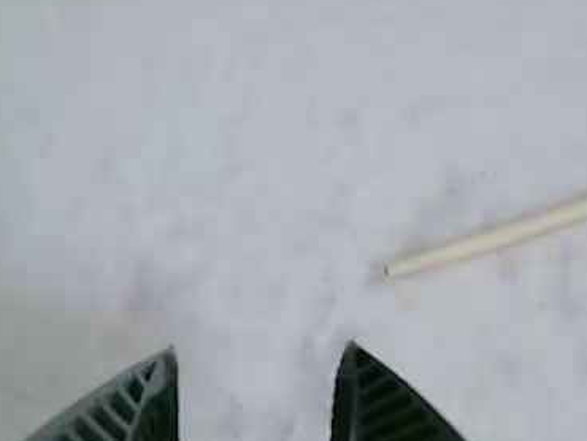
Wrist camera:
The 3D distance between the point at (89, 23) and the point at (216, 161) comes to 2 in.
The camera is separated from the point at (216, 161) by 7 in.
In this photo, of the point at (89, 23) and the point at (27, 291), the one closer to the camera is the point at (27, 291).
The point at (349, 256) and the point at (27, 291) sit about 3 in from each other.
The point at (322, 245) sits 7 in from the camera.
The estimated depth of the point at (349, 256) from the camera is 7 in.
